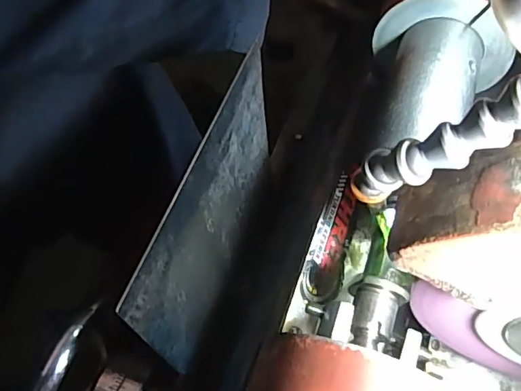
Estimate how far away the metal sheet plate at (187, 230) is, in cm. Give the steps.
Endpoints: (259, 47), (121, 317)
Physical size ≈ 18.9 cm
Apparent size = √((259 - 121)² + (317 - 47)²) = 303 px
Focal length ≈ 500 px
Distance from the camera = focal length · physical size / apparent size = 500 · 18.9 / 303 = 31.2 cm
